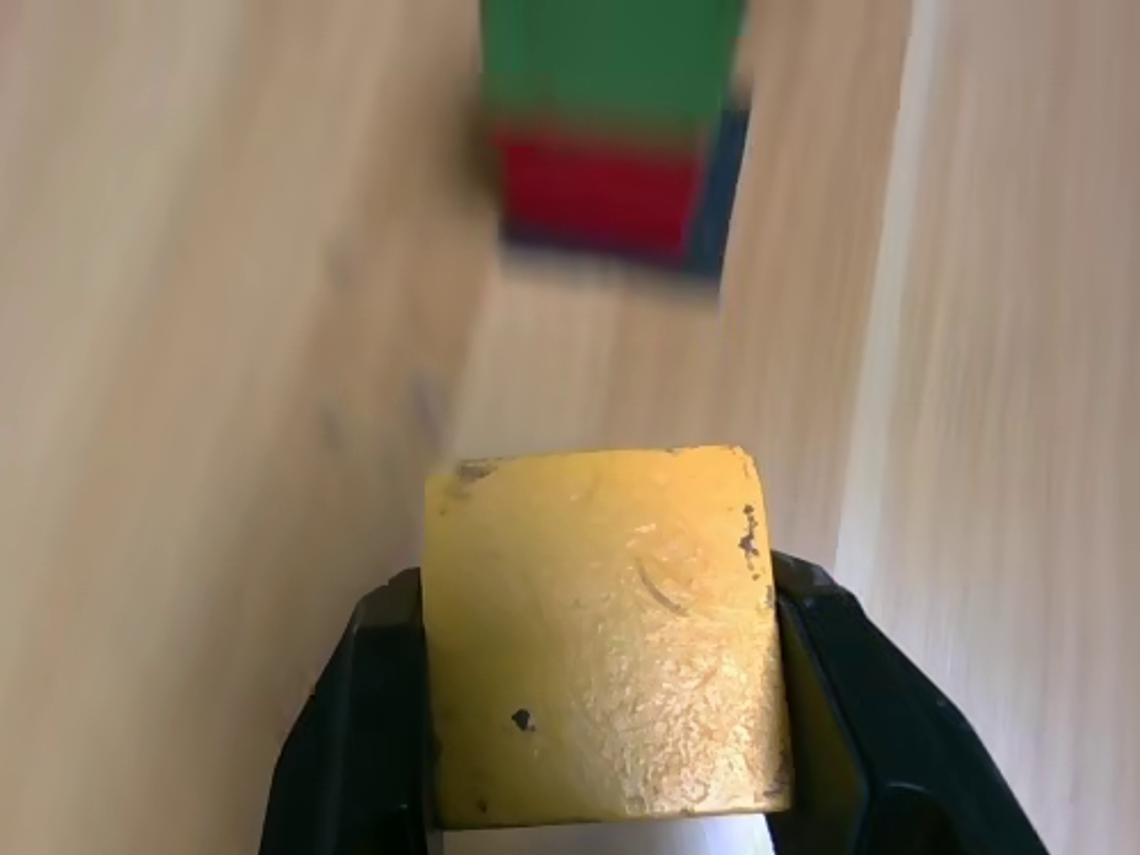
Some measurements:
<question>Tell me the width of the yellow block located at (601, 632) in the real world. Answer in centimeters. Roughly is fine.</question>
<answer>4 centimetres</answer>
